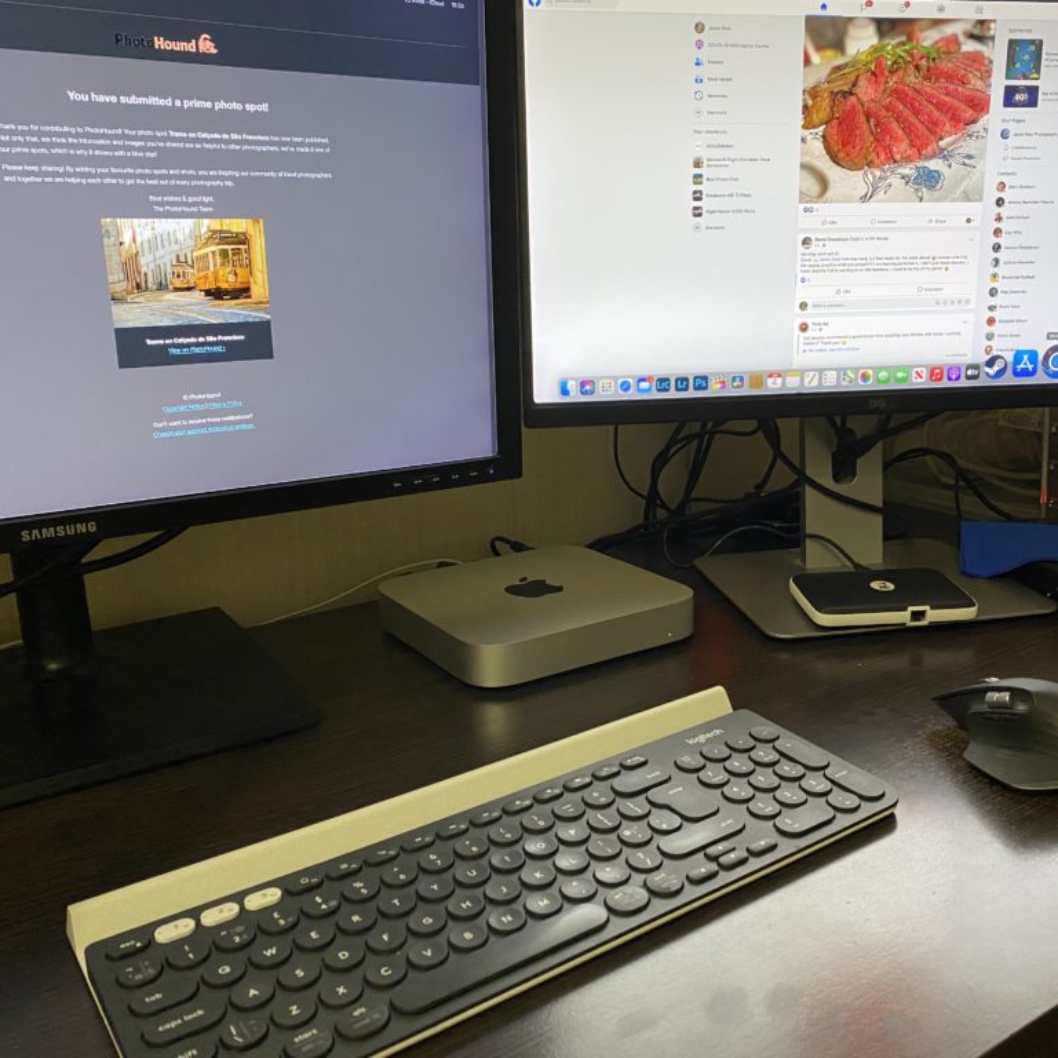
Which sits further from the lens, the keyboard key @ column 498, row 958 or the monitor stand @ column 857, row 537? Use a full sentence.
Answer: Between the keyboard key @ column 498, row 958 and the monitor stand @ column 857, row 537, the one that lies farther from the camera is the monitor stand.
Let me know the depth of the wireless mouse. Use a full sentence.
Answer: From the viewpoint of this photo, the wireless mouse is 80.1 centimetres away.
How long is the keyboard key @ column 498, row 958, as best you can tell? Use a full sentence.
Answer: The length of the keyboard key @ column 498, row 958 is about 11.8 centimetres.
